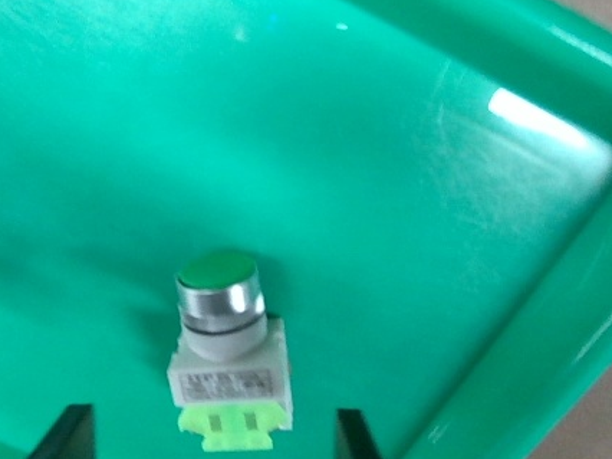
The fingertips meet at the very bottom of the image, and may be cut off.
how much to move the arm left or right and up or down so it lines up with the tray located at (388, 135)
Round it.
5 cm to the right, 9 cm up

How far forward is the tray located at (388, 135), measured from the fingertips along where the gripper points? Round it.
2 cm

